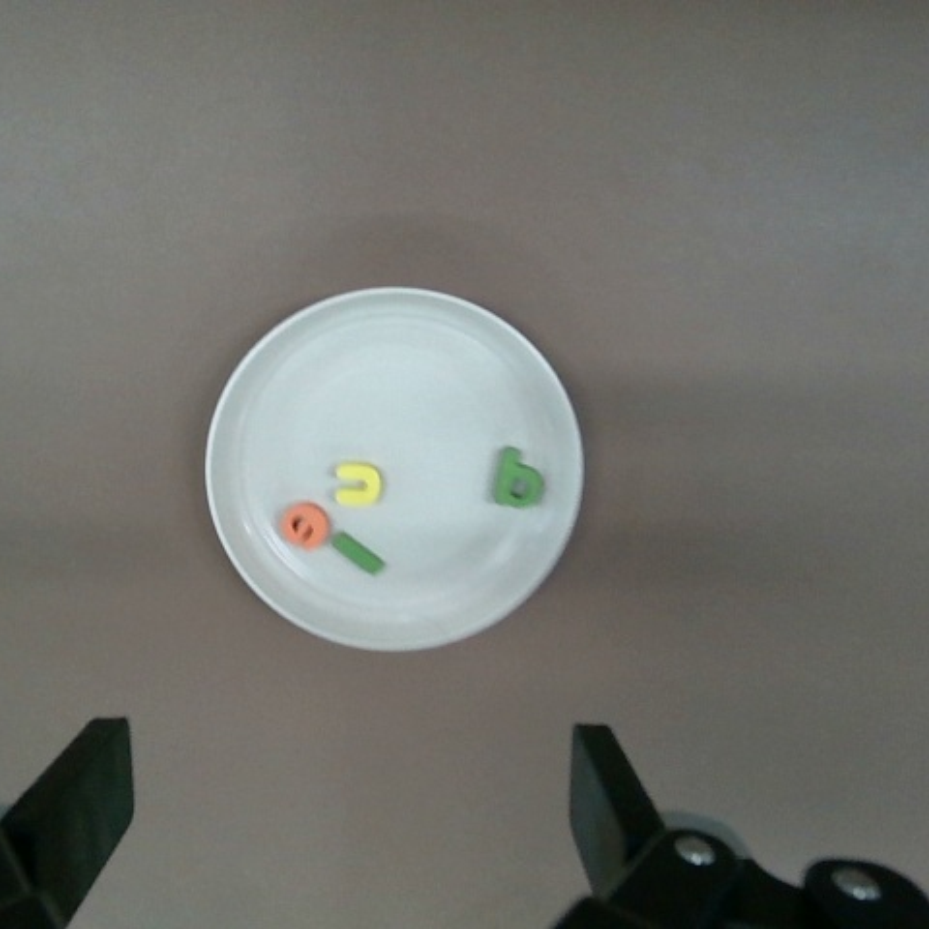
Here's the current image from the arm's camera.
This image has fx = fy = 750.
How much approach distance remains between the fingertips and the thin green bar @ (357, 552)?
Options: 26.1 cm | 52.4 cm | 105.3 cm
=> 26.1 cm
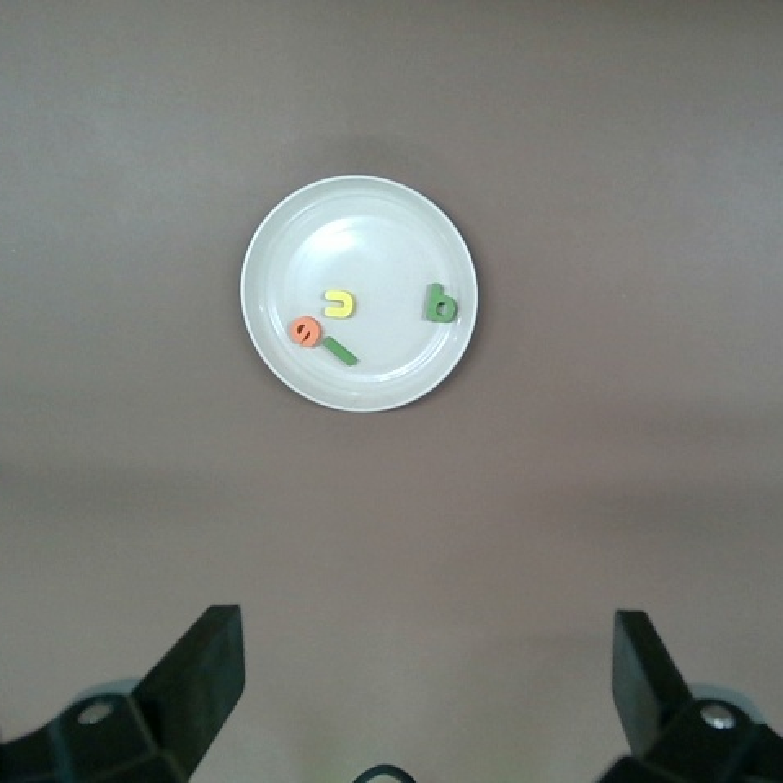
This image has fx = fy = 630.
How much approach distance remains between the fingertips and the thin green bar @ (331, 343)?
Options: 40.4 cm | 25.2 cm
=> 40.4 cm
